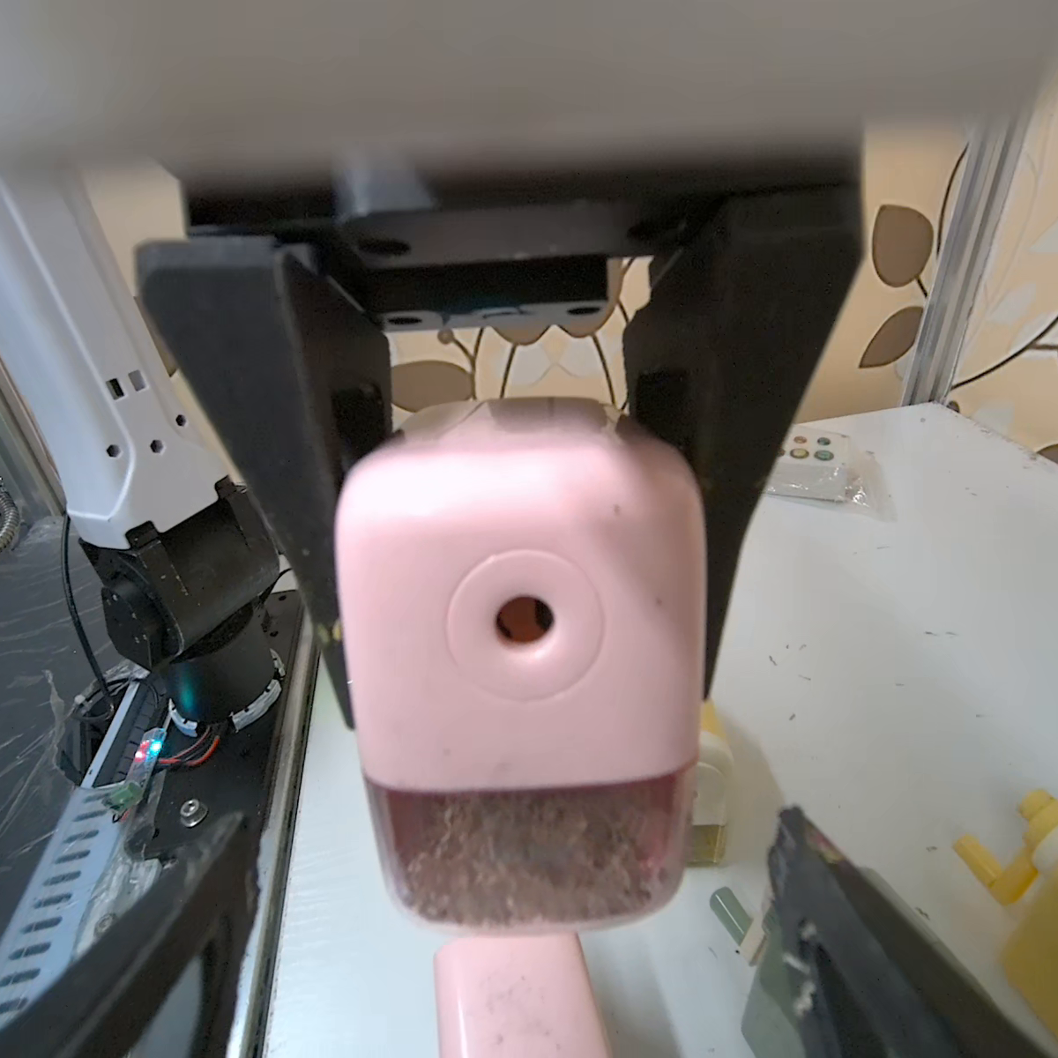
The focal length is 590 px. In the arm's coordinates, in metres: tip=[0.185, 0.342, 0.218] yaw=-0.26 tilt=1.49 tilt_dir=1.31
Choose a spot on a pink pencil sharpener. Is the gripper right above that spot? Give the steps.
Pink pencil sharpener: pixel (520, 531)
Spot straight below the gripper: (518, 857)
Offset right in the image: about 0.004 m
Offset up in the image: about 0.011 m
Image right, in the arm's axes = (cos(yaw), sin(yaw)) = (cos(-0.26), sin(-0.26)) = (0.966, -0.257)
Image up, in the arm's axes = (-sin(yaw), cos(yaw)) = (0.257, 0.966)
Move = offset right * image right + offset up * image up = 0.004 * (0.966, -0.257) + 0.011 * (0.257, 0.966) = (0.007, 0.010) m
Goal = tip + move = (0.185, 0.342) + (0.007, 0.010) = (0.192, 0.352) m
Length of the move = sqrt(0.007^2 + 0.010^2) = 0.012 m
Lined up (within 0.02 m)? 0.012 < 0.02, so yes
